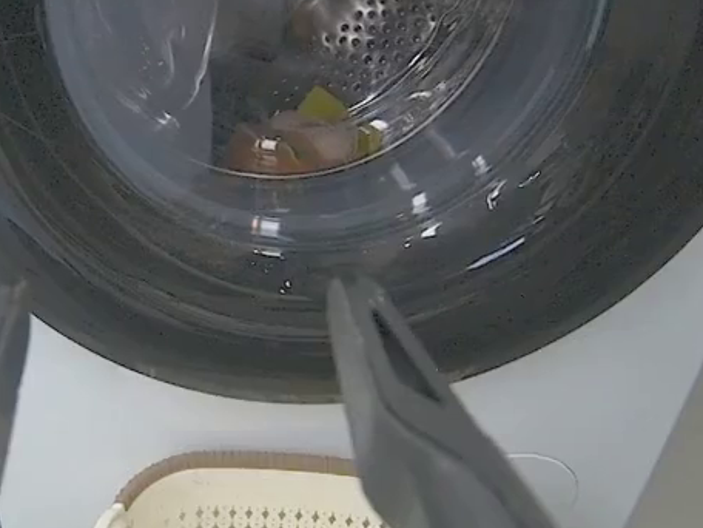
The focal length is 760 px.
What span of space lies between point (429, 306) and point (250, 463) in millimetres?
193

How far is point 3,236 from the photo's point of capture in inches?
16.42

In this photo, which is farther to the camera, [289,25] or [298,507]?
[298,507]

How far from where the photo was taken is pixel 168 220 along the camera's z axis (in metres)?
0.469

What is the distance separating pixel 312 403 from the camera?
520 millimetres

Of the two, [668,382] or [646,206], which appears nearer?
[646,206]

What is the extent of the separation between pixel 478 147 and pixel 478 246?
0.064m

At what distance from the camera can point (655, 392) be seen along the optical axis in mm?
608

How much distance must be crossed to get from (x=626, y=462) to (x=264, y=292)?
1.133ft

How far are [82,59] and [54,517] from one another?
382mm

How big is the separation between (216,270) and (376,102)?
0.146 metres

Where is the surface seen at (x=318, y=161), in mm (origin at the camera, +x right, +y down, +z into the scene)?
(-22, -67, 500)

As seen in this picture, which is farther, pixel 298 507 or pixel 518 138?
pixel 298 507

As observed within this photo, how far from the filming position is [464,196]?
487 mm

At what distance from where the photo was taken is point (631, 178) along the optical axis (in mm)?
463

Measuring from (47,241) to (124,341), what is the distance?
0.271 feet

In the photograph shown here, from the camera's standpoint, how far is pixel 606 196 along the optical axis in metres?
0.467

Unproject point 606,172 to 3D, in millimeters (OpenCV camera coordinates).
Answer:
(141, -52, 462)

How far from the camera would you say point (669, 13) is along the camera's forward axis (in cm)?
42.7

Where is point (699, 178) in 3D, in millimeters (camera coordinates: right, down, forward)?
(188, -47, 460)

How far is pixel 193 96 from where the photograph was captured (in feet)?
1.518
